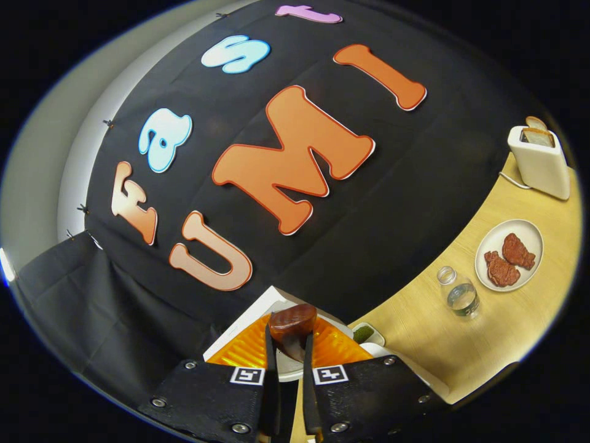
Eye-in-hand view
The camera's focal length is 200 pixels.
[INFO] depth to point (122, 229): 63.0 cm
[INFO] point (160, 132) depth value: 48.1 cm
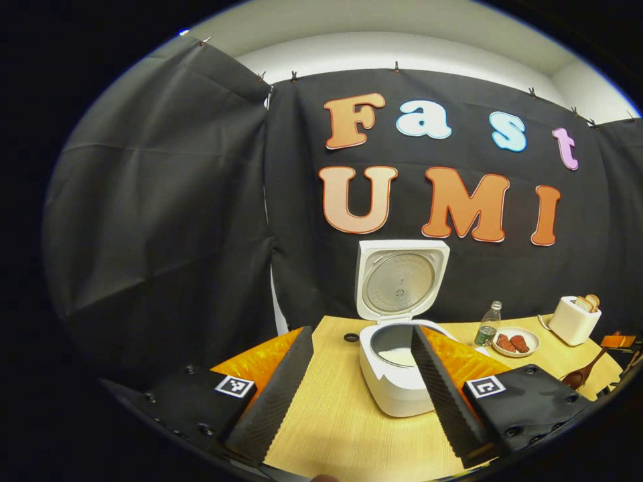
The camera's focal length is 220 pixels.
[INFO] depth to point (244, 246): 85.2 cm
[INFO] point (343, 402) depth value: 38.6 cm
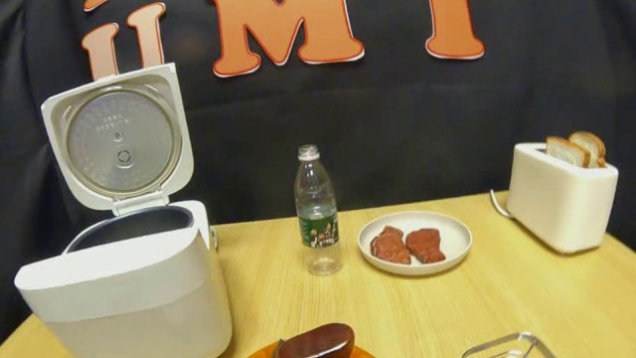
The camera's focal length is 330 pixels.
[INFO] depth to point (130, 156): 45.9 cm
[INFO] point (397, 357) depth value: 29.8 cm
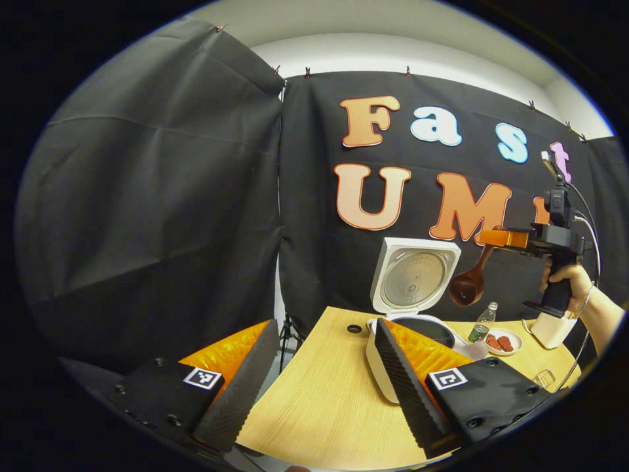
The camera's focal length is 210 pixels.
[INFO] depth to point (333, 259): 97.7 cm
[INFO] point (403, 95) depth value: 70.5 cm
